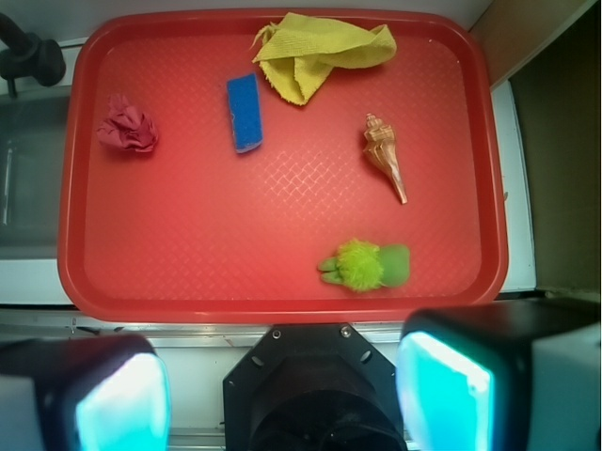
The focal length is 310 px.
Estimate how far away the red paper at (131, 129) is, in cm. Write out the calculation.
Real span ≈ 4.6 cm
Opposite edges: (106, 117), (157, 141)
Span in the image = √((157 − 106)² + (141 − 117)²) = 56 px
Depth = focal length × real span ÷ span in the image = 310 × 4.6 ÷ 56 = 25.5 cm
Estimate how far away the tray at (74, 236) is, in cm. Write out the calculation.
Real span ≈ 39.9 cm
Opposite edges: (64, 166), (499, 166)
Span in the image = 499 − 64 = 435 px
Depth = focal length × real span ÷ span in the image = 310 × 39.9 ÷ 435 = 28.4 cm
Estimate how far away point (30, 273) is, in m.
0.283
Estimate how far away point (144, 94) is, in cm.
29.1
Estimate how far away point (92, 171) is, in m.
0.285
